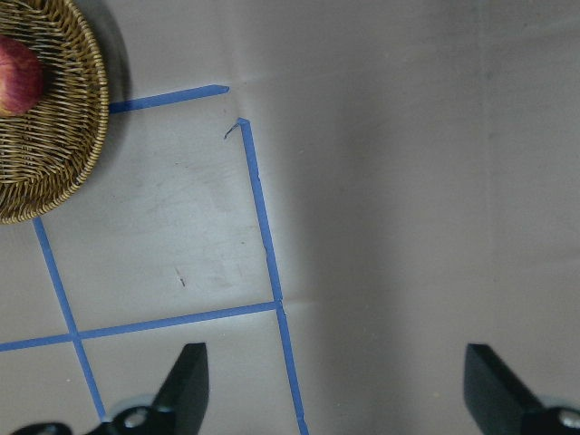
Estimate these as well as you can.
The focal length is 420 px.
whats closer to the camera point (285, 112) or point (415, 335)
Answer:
Point (285, 112).
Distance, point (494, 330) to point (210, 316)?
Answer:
Roughly 32.8 centimetres.
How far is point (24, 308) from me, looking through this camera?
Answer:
Roughly 47.9 centimetres.
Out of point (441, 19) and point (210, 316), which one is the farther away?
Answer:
Point (210, 316).
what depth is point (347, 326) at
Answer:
Roughly 48.8 centimetres.
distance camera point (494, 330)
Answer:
Roughly 49.1 centimetres.
